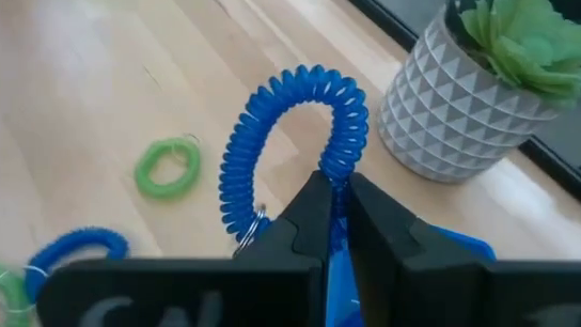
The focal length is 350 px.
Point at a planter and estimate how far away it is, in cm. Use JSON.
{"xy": [454, 120], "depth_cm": 28.0}
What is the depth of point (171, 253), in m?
0.239
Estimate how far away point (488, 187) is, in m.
0.361
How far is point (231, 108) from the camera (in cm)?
33.0
